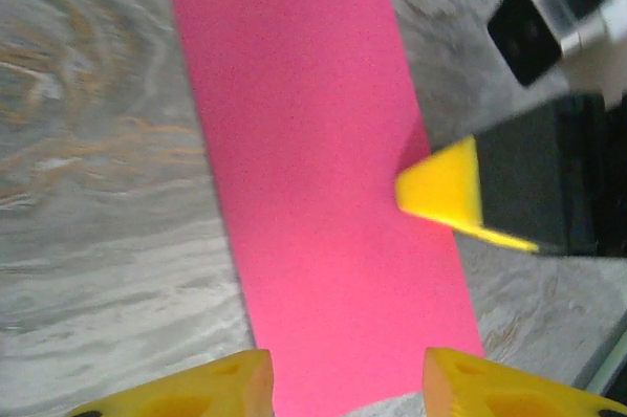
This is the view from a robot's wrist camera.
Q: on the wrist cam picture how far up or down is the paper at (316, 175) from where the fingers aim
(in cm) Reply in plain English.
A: Shift 1.1 cm up to line up.
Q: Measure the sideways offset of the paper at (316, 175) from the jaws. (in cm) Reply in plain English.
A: That's 1.3 cm to the left.
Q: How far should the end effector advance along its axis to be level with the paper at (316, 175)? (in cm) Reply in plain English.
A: 10.0 cm or so.
